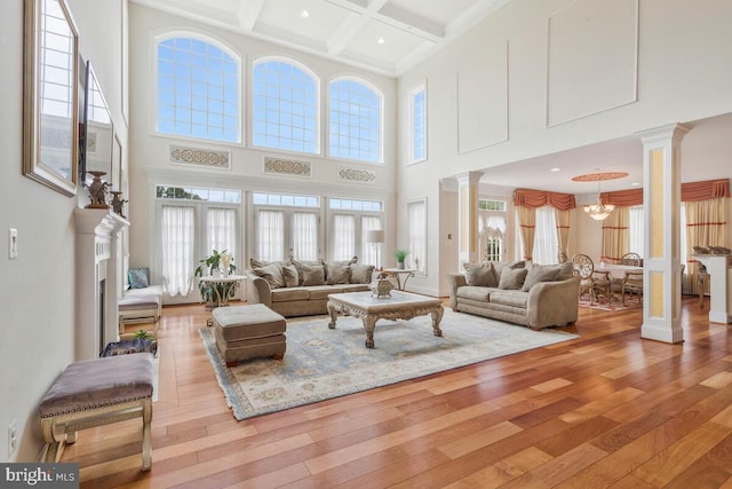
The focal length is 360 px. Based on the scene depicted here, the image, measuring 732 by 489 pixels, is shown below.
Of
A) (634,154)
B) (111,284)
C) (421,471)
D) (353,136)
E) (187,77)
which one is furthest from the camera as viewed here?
(353,136)

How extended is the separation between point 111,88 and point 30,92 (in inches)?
126

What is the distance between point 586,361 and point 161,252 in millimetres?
6549

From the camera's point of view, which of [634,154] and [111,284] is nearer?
[111,284]

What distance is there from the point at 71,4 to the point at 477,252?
6.56 meters

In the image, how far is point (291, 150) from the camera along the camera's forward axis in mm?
7715

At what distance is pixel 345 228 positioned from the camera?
833 centimetres

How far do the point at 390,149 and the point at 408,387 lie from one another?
7040 millimetres

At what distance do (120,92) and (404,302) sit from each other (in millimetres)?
4876

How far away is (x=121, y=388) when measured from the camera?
1.82 metres

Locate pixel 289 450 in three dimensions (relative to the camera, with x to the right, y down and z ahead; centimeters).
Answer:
(-43, 117, 203)

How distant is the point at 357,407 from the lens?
8.46ft

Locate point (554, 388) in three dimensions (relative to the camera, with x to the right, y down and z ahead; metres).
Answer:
(1.51, 1.16, 2.88)

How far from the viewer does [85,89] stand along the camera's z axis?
2.72m

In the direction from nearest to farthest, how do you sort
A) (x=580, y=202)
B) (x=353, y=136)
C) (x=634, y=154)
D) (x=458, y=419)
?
1. (x=458, y=419)
2. (x=634, y=154)
3. (x=353, y=136)
4. (x=580, y=202)

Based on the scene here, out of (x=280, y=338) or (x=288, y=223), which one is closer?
(x=280, y=338)

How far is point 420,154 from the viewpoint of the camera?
332 inches

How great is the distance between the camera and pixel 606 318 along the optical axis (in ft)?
18.2

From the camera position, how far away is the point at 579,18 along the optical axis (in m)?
5.16

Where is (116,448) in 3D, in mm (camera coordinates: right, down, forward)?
(-1441, 1174, 2068)

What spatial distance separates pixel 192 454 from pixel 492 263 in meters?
5.21

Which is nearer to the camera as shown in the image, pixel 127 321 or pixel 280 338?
pixel 280 338

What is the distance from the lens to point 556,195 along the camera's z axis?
10109mm
